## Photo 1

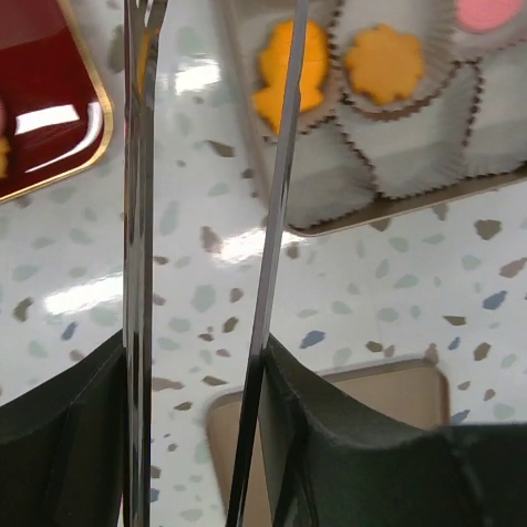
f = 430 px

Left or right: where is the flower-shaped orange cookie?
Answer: right
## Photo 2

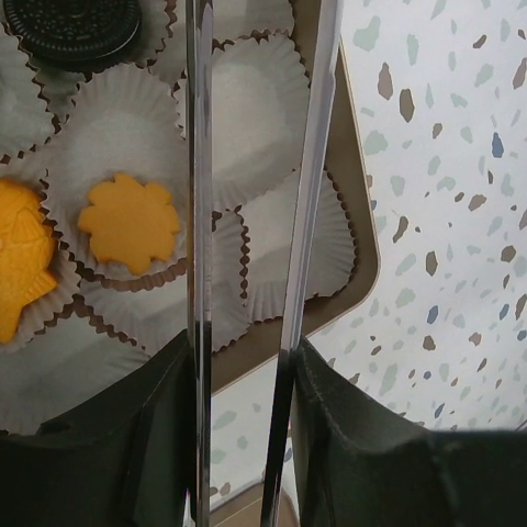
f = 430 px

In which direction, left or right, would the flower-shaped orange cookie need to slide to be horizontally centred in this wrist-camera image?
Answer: right
